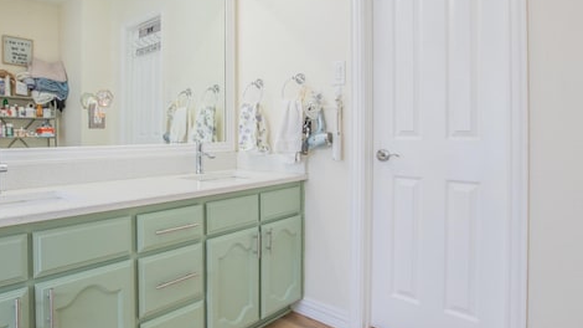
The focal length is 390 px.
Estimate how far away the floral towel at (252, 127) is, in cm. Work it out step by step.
Edge pixels: (256, 102), (256, 151)
True size ≈ 28.8 cm
Size in pixels = 151 − 102 = 49 px
Depth = focal length × true size ÷ size in pixels = 390 × 28.8 ÷ 49 = 229.2 cm
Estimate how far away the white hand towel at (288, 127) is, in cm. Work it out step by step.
Edge pixels: (299, 99), (286, 159)
True size ≈ 33.0 cm
Size in pixels = √((299 − 286)² + (159 − 99)²) = 61 px
Depth = focal length × true size ÷ size in pixels = 390 × 33.0 ÷ 61 = 211.0 cm
